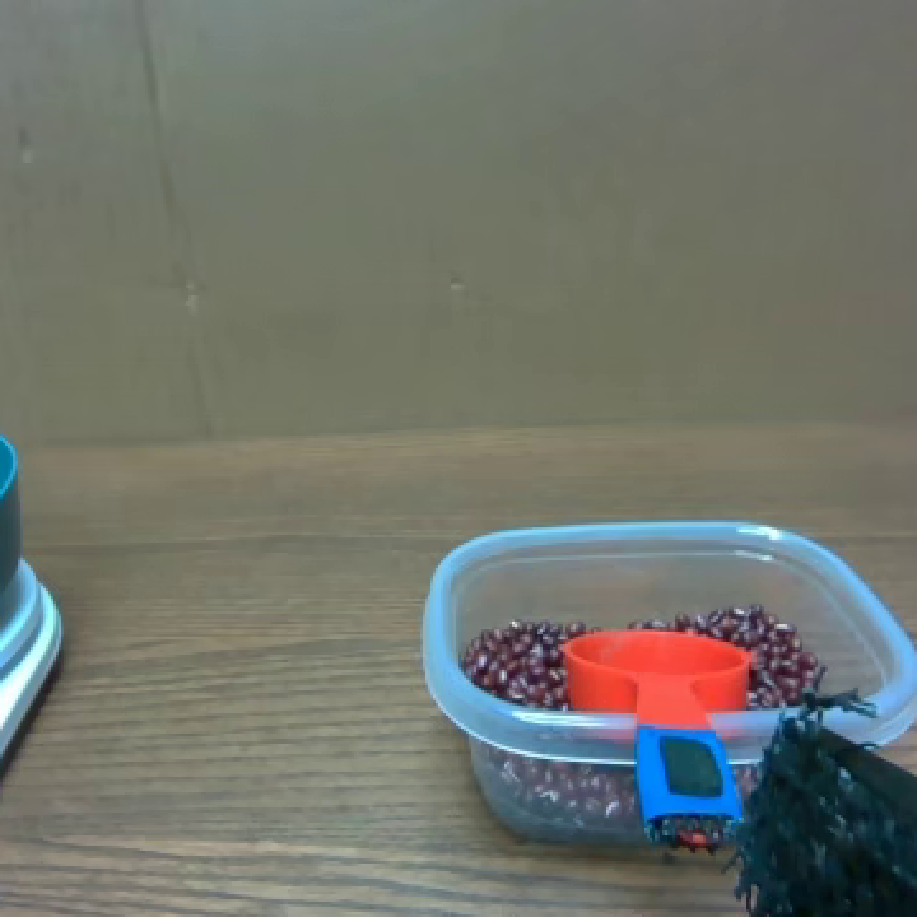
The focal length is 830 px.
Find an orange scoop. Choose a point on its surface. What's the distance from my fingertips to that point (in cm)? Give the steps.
Where the fingertips would meet: pixel (361, 758), depth ≈ 9.5 cm
Orange scoop: pixel (627, 676), depth ≈ 27.4 cm
Forward = object depth - fingertip depth = 27.4 - 9.5 = 17.9 cm
Right of the fingertips ≈ 8.8 cm
Down from the fingertips ≈ 3.9 cm
Total distance = √(forward² + right² + down²) = √(17.9² + 8.8² + 3.9²) = 20.3 cm
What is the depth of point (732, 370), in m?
0.591
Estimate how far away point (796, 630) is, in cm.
32.5
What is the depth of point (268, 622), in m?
0.428
